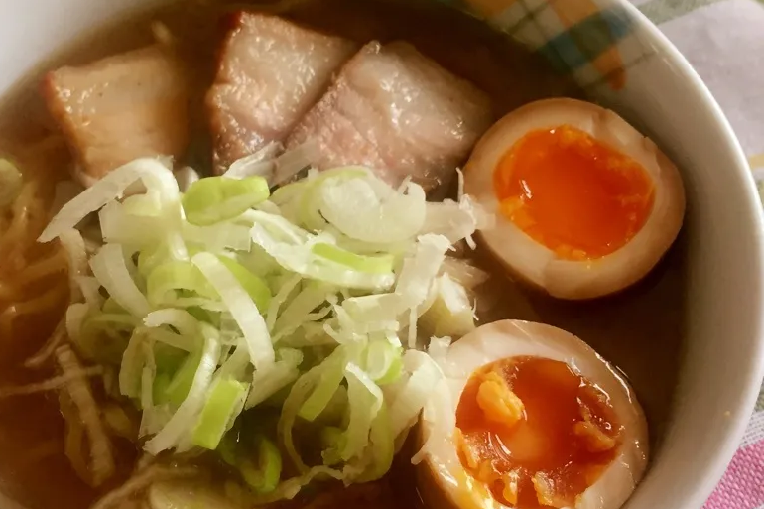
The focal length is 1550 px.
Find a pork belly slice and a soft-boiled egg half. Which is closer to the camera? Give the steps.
Pork belly slice: at (395, 118), depth ≈ 35.3 cm
Soft-boiled egg half: at (529, 440), depth ≈ 31.1 cm
Comparison: 31.1 < 35.3
Answer: soft-boiled egg half
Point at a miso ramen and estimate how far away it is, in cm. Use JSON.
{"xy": [303, 315], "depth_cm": 30.8}
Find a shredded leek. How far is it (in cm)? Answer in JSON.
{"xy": [261, 324], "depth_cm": 30.2}
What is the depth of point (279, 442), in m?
0.31
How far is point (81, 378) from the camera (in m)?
0.32
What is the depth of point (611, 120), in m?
0.33
